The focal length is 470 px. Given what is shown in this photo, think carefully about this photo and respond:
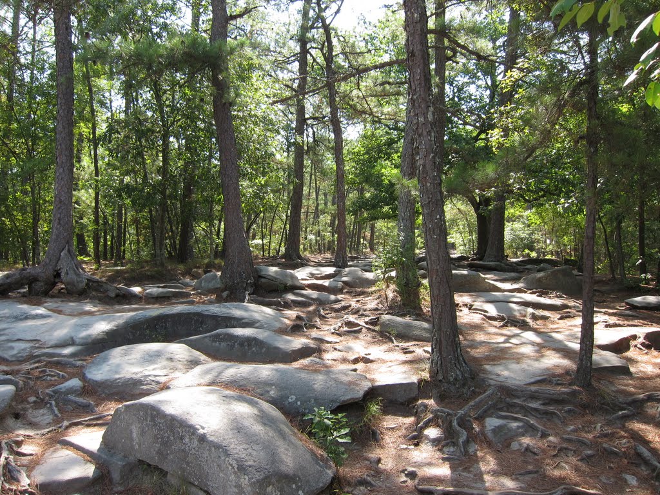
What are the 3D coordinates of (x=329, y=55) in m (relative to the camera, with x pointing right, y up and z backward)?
(-0.01, 6.65, -16.16)

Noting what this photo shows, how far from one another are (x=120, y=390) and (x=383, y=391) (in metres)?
2.89

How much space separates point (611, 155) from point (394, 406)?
11.8 feet

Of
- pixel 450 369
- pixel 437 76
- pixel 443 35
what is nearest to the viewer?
pixel 450 369

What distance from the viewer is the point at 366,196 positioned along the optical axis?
21875 millimetres

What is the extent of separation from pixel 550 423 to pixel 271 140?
42.8 feet

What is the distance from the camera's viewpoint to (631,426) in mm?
4652

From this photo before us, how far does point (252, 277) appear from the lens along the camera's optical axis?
1148cm

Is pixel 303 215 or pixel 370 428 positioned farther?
pixel 303 215

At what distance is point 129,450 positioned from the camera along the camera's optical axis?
3682 mm

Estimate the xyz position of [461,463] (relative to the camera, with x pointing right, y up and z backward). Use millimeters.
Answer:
(1194, -1960, -4234)

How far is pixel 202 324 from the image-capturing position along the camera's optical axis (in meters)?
7.60

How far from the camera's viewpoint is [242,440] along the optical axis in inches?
133

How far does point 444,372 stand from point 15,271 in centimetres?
978

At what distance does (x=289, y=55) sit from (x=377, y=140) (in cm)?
566

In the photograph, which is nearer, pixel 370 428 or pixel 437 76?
pixel 370 428

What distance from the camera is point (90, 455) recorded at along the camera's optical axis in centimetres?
376

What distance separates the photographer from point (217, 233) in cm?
2156

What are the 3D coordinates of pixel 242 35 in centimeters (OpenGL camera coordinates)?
(-293, 710, -1568)

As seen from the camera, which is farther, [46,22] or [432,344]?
[46,22]

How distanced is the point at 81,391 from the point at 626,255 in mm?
19119

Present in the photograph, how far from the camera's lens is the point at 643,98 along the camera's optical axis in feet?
18.5

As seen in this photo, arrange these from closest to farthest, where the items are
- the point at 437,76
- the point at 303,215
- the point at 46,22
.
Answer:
1. the point at 437,76
2. the point at 46,22
3. the point at 303,215
